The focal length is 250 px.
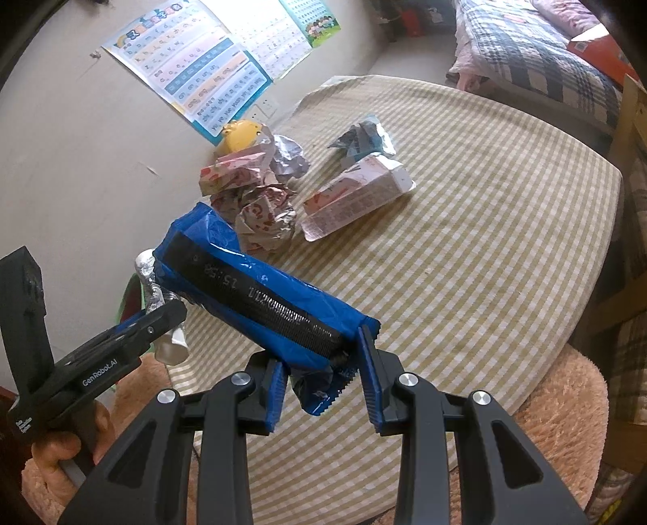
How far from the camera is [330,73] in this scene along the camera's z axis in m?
1.003

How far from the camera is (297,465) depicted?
0.159m

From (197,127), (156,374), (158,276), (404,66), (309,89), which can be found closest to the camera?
(158,276)

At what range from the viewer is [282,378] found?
89mm

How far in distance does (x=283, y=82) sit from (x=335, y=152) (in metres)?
0.858

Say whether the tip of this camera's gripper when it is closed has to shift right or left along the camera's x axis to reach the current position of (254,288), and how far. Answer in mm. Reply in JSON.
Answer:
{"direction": "left", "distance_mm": 29}

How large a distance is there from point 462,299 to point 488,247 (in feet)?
0.154

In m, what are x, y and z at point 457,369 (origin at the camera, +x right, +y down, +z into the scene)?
(0.089, 0.065, 0.140)

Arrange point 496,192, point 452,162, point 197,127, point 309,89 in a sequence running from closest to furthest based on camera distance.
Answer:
point 496,192 < point 452,162 < point 197,127 < point 309,89

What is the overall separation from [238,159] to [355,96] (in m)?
0.243

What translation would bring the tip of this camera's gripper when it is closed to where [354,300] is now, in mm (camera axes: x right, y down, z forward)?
(23, -14, 69)

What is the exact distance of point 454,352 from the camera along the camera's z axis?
0.146 metres

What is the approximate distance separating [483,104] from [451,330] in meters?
0.275

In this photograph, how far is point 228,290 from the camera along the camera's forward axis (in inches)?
3.67

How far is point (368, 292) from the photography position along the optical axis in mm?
195

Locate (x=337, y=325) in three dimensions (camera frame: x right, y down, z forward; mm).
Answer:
(5, 23, 104)

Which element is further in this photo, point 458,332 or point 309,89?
point 309,89

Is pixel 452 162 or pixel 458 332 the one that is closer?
pixel 458 332

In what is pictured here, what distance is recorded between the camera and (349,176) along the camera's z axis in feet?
0.683

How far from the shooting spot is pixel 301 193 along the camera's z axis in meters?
0.283

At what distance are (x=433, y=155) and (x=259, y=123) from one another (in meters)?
0.737

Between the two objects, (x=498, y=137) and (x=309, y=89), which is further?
(x=309, y=89)

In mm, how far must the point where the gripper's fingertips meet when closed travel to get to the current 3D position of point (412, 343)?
71

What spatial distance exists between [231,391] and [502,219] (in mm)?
212

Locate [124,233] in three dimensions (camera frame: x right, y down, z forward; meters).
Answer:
(-0.561, -0.110, 0.524)

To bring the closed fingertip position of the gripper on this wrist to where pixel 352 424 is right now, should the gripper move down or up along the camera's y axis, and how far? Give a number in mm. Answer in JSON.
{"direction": "down", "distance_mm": 75}

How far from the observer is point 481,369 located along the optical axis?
0.132 meters
